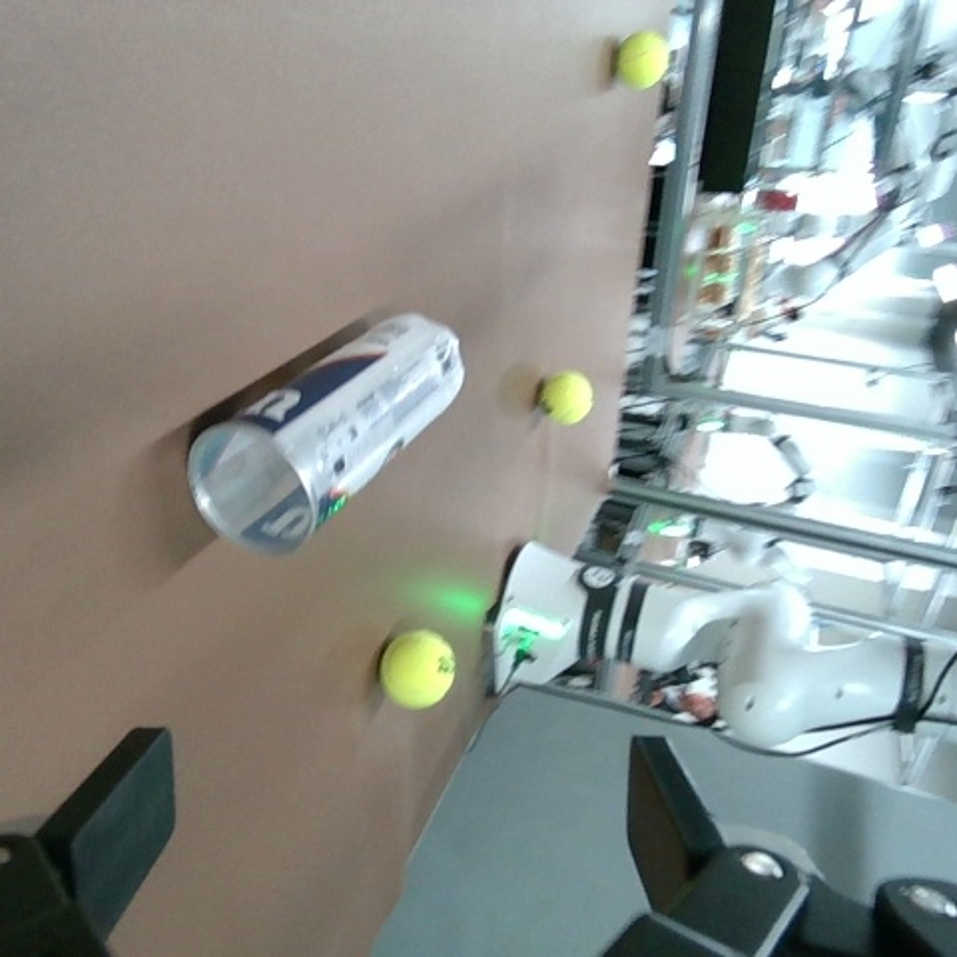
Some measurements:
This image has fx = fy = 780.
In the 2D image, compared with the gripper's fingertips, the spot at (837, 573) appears higher.
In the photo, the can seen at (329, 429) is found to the left of the gripper.
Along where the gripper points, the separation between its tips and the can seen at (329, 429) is 9 inches.
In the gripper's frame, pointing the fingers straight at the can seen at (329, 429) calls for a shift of 2 inches to the left and 3 inches up.
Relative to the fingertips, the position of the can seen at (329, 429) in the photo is higher.
